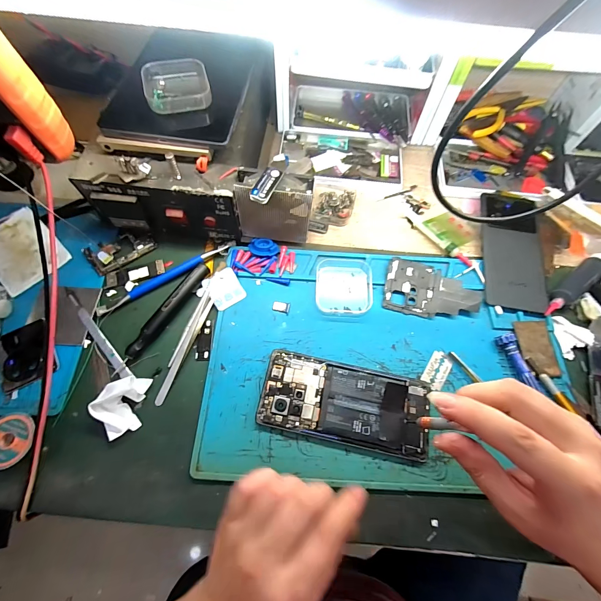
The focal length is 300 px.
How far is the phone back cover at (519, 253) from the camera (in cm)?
36.5
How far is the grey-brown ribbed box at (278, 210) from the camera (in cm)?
33.5
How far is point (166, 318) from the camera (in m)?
0.311
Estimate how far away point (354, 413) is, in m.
0.287
